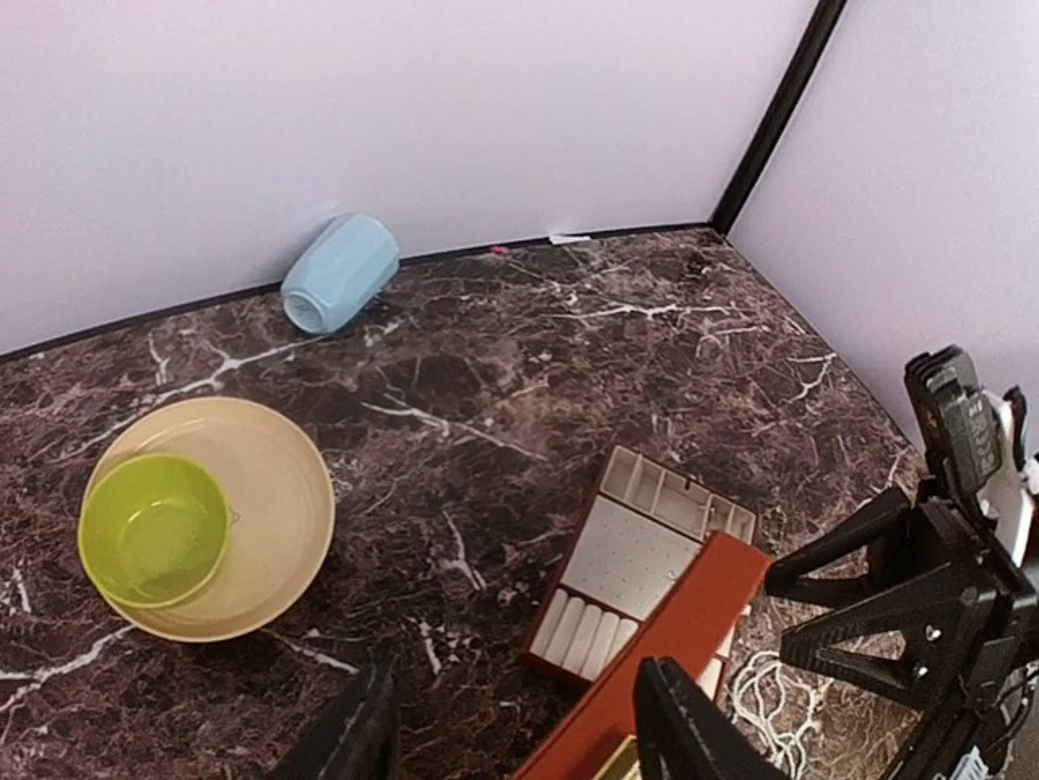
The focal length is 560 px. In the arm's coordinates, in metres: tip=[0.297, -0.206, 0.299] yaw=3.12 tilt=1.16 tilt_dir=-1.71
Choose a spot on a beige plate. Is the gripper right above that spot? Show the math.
Beige plate: pixel (271, 472)
Where the gripper would land: (406, 763)
Gap right in the picture ≈ -0.122 m
Gap up in the picture ≈ 0.202 m
Picture right, in the arm's axes = (cos(yaw), sin(yaw)) = (cos(3.12), sin(3.12)) = (-1.000, 0.022)
Picture up, in the arm's axes = (-sin(yaw), cos(yaw)) = (-0.022, -1.000)
Move = gap right · picture right + gap up · picture up = -0.122 · (-1.000, 0.022) + 0.202 · (-0.022, -1.000) = (0.118, -0.205) m
New position = tip + move = (0.297, -0.206) + (0.118, -0.205) = (0.415, -0.411) m
Length of the move = √(0.118² + (-0.205)²) = 0.237 m
Lined up (within 0.02 m)? 0.237 ≥ 0.02, so no
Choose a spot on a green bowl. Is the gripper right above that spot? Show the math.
Green bowl: pixel (156, 515)
Where the gripper would land: (406, 763)
Gap right in the picture ≈ -0.199 m
Gap up in the picture ≈ 0.142 m
Picture right, in the arm's axes = (cos(yaw), sin(yaw)) = (cos(3.12), sin(3.12)) = (-1.000, 0.022)
Picture up, in the arm's axes = (-sin(yaw), cos(yaw)) = (-0.022, -1.000)
Move = gap right · picture right + gap up · picture up = -0.199 · (-1.000, 0.022) + 0.142 · (-0.022, -1.000) = (0.196, -0.146) m
New position = tip + move = (0.297, -0.206) + (0.196, -0.146) = (0.493, -0.352) m
Length of the move = √(0.196² + (-0.146)²) = 0.244 m
Lined up (within 0.02 m)? 0.244 ≥ 0.02, so no
